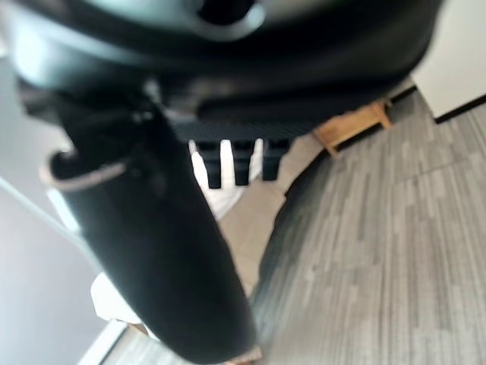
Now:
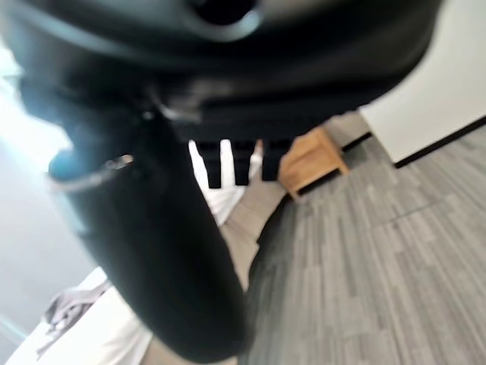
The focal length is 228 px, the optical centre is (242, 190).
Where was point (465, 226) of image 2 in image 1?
[477, 184]
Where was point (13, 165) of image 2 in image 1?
hidden
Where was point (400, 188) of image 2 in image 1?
[433, 145]
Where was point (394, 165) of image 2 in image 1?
[435, 120]
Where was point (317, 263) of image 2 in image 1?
[337, 214]
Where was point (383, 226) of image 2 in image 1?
[405, 182]
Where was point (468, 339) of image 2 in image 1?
[440, 275]
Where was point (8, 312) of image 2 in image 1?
hidden
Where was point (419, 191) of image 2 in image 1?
[449, 148]
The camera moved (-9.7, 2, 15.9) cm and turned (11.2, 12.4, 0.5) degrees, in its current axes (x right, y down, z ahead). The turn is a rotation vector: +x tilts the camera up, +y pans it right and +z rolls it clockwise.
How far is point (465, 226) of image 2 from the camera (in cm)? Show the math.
In image 1: (477, 184)
Lens distortion: small
Without the rotation = (477, 184) rotated by (-11.2, -12.4, -0.5) degrees = (395, 225)
Parallax in x = 395 - 465 = -70 px
Pixels from centre = 395 - 242 = 153 px
Depth = (focal length × move right - pixels from centre × move ahead) / parallax = (228 × (-9.7) - 153 × 15.9) / (-70) = (-2211.6 - 2432.7) / (-70) = -4644.3 / (-70) = 66.3 cm
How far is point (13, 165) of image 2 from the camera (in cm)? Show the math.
In image 1: hidden, so can't triangulate
Estimated depth ≈ 171.9 cm
